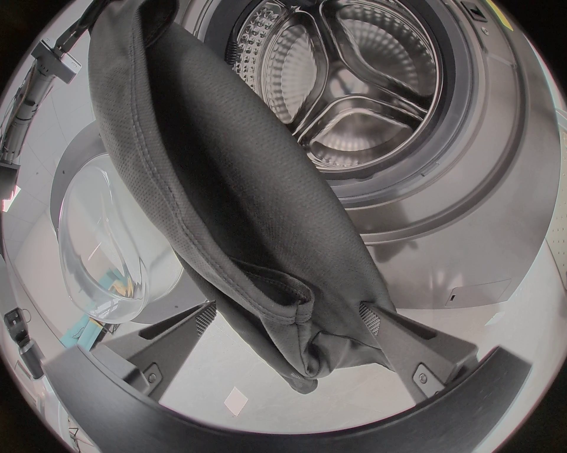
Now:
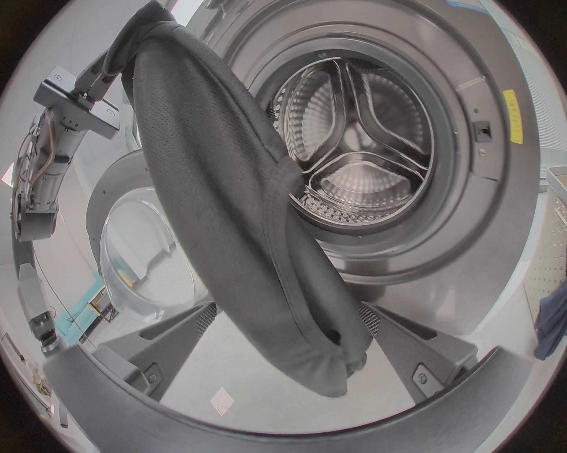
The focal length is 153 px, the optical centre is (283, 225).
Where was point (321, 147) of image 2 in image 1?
[305, 102]
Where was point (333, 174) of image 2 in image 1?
[322, 131]
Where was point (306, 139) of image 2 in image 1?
[288, 97]
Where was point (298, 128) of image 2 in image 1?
[277, 86]
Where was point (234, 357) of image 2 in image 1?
[229, 359]
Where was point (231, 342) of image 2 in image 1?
[225, 342]
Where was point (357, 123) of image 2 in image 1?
[343, 70]
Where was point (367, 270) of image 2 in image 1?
[386, 222]
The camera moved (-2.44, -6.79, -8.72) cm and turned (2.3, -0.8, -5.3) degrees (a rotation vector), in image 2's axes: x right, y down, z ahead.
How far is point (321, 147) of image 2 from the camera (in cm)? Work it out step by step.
Match in image 1: (305, 102)
Lens distortion: too large to triangulate
Estimated depth ≈ 45.0 cm
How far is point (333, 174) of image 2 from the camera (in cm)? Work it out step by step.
Match in image 1: (322, 131)
Lens distortion: too large to triangulate
Estimated depth ≈ 48.9 cm
